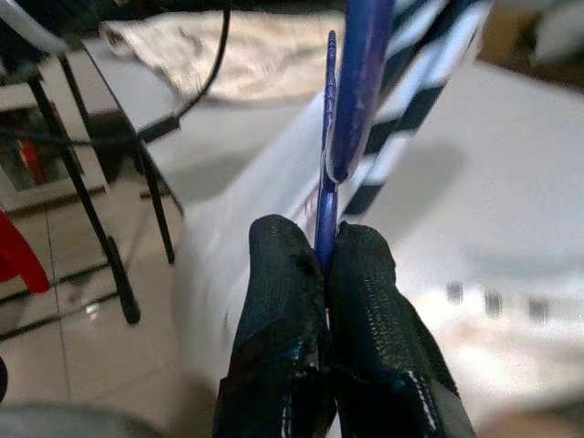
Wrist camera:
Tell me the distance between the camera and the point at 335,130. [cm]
7.3 cm

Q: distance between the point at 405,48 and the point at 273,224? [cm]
16.4 cm

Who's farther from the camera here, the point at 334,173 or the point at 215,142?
The point at 215,142

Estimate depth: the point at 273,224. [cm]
8.9 cm

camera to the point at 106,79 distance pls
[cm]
62.3 cm

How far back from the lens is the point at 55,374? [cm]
94.0 cm

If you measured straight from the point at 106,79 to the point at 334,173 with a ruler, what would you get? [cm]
66.7 cm

